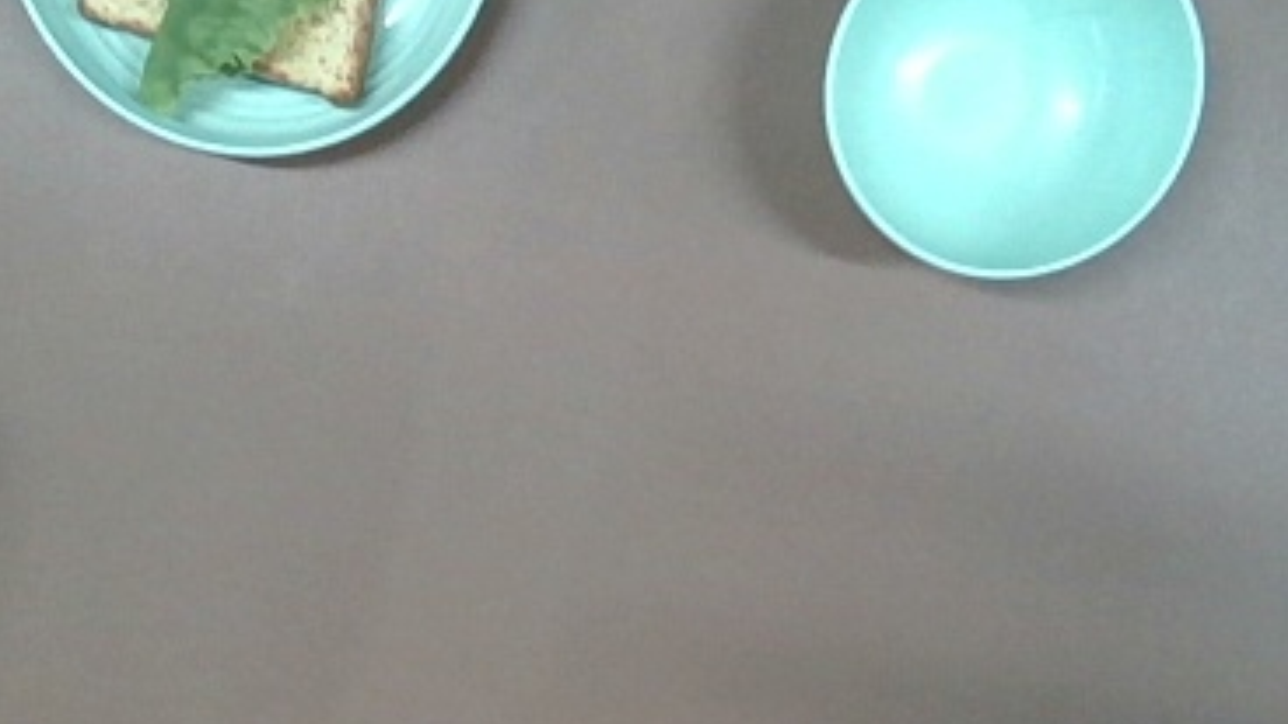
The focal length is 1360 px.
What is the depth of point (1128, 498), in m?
0.57
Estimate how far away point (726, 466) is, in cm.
57.8
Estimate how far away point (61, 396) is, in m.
0.59
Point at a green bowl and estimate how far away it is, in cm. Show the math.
Location: (1016, 64)
Edges: (827, 85), (1202, 85)
Apparent span = 1202 − 827 = 375 px
Actual span ≈ 13.3 cm
Distance = focal length × actual span / apparent span = 1360 × 13.3 / 375 = 48.2 cm
